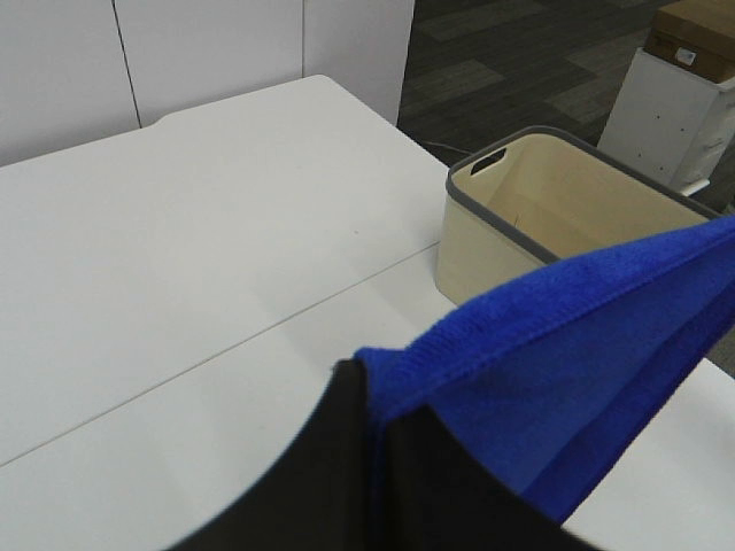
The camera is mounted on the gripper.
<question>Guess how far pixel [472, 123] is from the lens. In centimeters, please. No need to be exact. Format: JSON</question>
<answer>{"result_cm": 290}</answer>
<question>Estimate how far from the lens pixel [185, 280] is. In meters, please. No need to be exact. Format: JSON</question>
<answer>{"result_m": 0.88}</answer>
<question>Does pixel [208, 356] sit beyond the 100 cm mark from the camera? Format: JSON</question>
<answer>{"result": false}</answer>
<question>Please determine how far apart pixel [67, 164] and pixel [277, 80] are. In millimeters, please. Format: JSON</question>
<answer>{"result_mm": 466}</answer>
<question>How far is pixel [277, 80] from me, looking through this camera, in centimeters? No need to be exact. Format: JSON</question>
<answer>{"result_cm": 126}</answer>
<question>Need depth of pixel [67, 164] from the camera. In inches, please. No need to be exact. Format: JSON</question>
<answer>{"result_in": 42}</answer>
